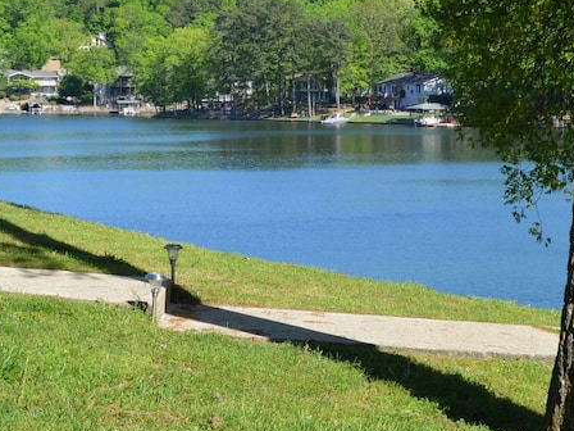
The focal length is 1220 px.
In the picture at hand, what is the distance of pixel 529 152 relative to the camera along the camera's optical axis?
1455 centimetres

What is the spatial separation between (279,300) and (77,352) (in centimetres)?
422

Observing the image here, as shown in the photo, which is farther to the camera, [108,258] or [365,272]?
[365,272]

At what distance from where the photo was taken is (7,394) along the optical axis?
7.73m

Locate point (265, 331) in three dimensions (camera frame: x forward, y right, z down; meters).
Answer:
(10.44, -0.18, 0.97)

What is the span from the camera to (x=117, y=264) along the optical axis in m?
13.1

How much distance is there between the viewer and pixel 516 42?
1336cm

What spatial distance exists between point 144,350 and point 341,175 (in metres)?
48.5

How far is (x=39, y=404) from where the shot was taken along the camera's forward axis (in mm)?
7652

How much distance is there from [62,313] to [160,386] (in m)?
1.80

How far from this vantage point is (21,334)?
29.0 ft

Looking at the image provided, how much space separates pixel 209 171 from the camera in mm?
59849

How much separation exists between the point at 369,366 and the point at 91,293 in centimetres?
268

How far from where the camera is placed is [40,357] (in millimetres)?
8278

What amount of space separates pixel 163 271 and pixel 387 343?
4054 millimetres

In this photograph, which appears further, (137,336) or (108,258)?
(108,258)

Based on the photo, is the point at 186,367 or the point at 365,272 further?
the point at 365,272

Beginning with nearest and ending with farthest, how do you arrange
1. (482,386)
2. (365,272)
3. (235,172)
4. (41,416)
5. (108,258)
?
(41,416) < (482,386) < (108,258) < (365,272) < (235,172)

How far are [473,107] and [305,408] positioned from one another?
6936 mm

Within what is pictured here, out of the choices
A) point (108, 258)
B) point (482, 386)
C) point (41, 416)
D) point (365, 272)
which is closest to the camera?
point (41, 416)

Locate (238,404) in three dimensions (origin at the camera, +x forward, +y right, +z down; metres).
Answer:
(7.90, -0.31, 1.19)

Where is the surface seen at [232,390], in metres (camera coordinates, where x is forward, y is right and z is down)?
(8.30, -0.37, 1.16)

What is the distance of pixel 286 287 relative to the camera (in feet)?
45.2
